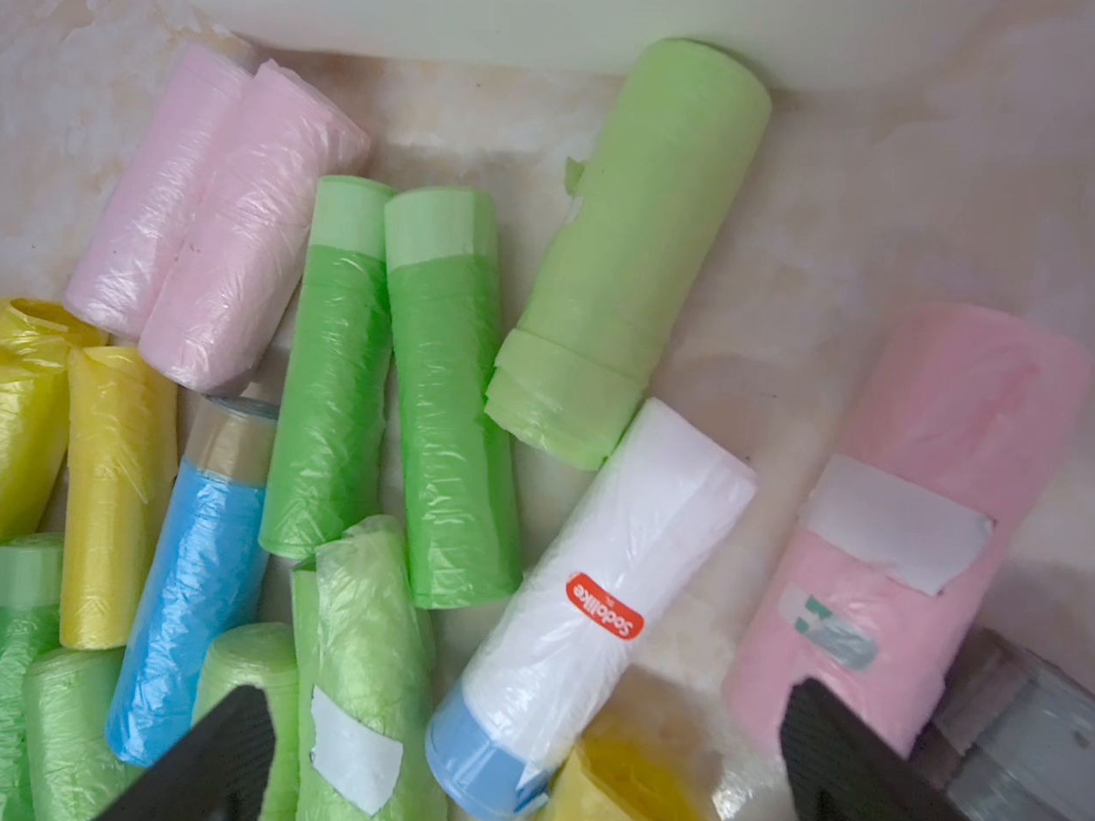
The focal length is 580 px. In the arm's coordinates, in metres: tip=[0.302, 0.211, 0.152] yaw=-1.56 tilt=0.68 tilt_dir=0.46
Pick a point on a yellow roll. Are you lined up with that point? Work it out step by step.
Yellow roll: pixel (121, 457)
Where the gripper would land if lowered vertically: (621, 600)
Gap right in the image: about -0.224 m
Gap up in the image: about 0.043 m
Image right, in the arm's axes = (cos(yaw), sin(yaw)) = (cos(-1.56), sin(-1.56)) = (0.011, -1.000)
Image up, in the arm's axes = (-sin(yaw), cos(yaw)) = (1.000, 0.011)
Move = gap right * image right + gap up * image up = -0.224 * (0.011, -1.000) + 0.043 * (1.000, 0.011) = (0.041, 0.224) m
Goal = tip + move = (0.302, 0.211) + (0.041, 0.224) = (0.343, 0.435) m
Distance to move = sqrt(0.041^2 + 0.224^2) = 0.228 m
Lined up (within 0.02 m)? 0.228 >= 0.02, so no
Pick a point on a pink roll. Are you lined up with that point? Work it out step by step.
Pink roll: pixel (959, 429)
Where the gripper would land if lowered vertically: (621, 600)
Gap right in the image: about 0.093 m
Gap up in the image: about 0.049 m
Image right, in the arm's axes = (cos(yaw), sin(yaw)) = (cos(-1.56), sin(-1.56)) = (0.011, -1.000)
Image up, in the arm's axes = (-sin(yaw), cos(yaw)) = (1.000, 0.011)
Move = gap right * image right + gap up * image up = 0.093 * (0.011, -1.000) + 0.049 * (1.000, 0.011) = (0.050, -0.092) m
Goal = tip + move = (0.302, 0.211) + (0.050, -0.092) = (0.352, 0.119) m
Distance to move = sqrt(0.050^2 + (-0.092)^2) = 0.105 m
Lined up (within 0.02 m)? 0.105 >= 0.02, so no
